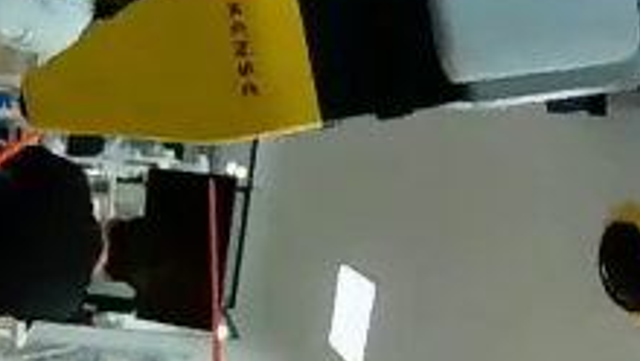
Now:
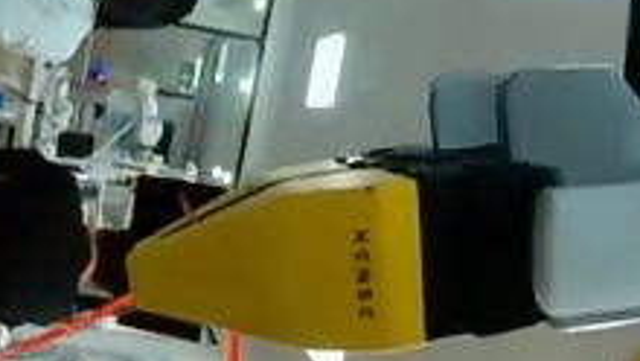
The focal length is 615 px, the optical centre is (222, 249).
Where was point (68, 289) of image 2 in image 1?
[81, 280]
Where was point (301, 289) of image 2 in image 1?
[181, 73]
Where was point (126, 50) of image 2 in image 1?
hidden
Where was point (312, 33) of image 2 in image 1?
hidden
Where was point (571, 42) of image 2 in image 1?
hidden
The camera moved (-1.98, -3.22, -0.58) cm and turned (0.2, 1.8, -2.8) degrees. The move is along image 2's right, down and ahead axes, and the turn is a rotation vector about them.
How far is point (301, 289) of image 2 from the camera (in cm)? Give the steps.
Match in image 1: (181, 73)
Lens distortion: small
Corrected for the turn = (181, 73) rotated by (-0.2, -1.8, 2.8) degrees = (170, 73)
Shift in y = 73 - 289 = -216 px
Pixels from centre = 73 - 249 = -176 px
Depth = (focal length * move down - pixels from centre * move ahead) / shift = (615 * (-3.22) - (-176) * (-0.58)) / (-216) = (-1980.3 - 102.08) / (-216) = -2082.38 / (-216) = 9.6 cm
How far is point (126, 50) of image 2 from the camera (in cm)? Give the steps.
Match in image 1: hidden, so can't triangulate
Depth ~ 581.4 cm
